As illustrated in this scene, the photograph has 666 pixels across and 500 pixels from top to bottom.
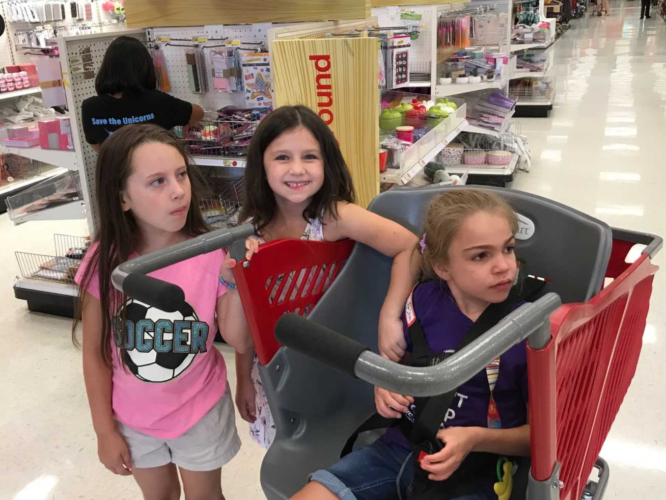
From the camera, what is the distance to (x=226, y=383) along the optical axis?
1668mm

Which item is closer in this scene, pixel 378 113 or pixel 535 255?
pixel 535 255

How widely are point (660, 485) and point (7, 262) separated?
4.17 metres

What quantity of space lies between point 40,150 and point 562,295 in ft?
10.4

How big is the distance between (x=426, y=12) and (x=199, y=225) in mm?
3531

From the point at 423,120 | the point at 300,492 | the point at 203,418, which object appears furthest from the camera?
the point at 423,120

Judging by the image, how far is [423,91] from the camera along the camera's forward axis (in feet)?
15.6

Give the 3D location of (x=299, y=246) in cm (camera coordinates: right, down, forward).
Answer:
(-8, -1, 149)

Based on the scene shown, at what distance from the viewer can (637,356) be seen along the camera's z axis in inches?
65.6

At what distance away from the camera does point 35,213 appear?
365 centimetres

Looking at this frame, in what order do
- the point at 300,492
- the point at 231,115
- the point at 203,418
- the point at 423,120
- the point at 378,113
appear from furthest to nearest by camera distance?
the point at 423,120 > the point at 231,115 > the point at 378,113 > the point at 203,418 > the point at 300,492

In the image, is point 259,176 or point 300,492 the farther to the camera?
point 259,176

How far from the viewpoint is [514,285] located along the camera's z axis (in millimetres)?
1388

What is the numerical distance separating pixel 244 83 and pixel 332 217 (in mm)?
1858

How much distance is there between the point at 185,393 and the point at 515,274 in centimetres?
83

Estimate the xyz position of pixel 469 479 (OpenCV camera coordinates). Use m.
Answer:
(0.27, 0.45, 1.27)

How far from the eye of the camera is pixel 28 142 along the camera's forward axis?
3712 millimetres

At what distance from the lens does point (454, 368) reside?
2.61 feet

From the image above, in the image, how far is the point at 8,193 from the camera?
567cm

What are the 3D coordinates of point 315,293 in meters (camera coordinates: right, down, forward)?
(-0.04, 0.11, 1.59)

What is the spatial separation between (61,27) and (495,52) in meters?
4.28

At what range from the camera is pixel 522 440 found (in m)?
1.28
